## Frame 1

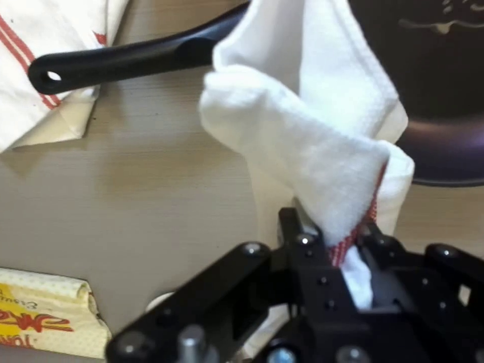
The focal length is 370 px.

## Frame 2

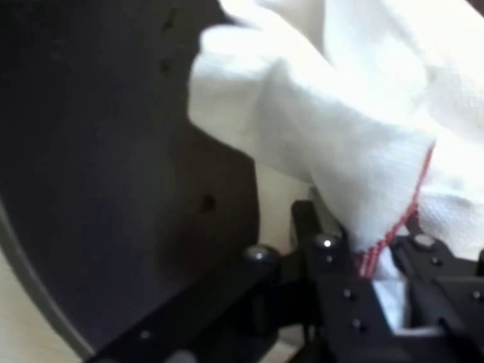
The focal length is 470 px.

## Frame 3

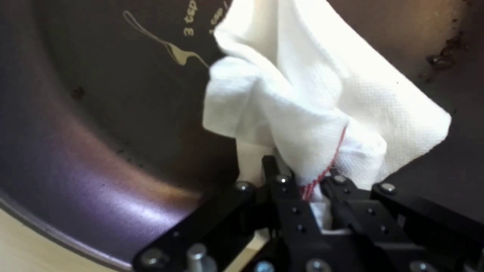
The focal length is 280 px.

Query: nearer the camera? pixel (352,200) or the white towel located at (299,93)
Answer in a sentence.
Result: Checking pixel (352,200) against the white towel located at (299,93), the one with less depth is pixel (352,200).
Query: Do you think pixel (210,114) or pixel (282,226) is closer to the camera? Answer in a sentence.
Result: Of pixel (210,114) and pixel (282,226), nearest the camera position is pixel (282,226).
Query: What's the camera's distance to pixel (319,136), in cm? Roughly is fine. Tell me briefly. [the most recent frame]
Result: Pixel (319,136) is at a depth of 13 cm.
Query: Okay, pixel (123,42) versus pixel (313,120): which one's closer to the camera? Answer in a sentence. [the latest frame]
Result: Of pixel (123,42) and pixel (313,120), the lower depth value goes to pixel (313,120).
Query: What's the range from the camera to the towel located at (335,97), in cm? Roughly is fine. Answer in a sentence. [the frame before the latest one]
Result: Along the camera's viewing axis, the towel located at (335,97) is 13 cm out.
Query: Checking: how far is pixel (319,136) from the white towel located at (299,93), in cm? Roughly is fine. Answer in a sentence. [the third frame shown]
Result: The straight-line distance between pixel (319,136) and the white towel located at (299,93) is 2 cm.
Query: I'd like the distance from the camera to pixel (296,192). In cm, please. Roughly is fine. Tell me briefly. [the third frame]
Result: Pixel (296,192) sits 12 cm from the camera.
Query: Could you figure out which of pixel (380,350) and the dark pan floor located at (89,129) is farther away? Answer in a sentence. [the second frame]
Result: For pixel (380,350) versus the dark pan floor located at (89,129), the deeper object is the dark pan floor located at (89,129).
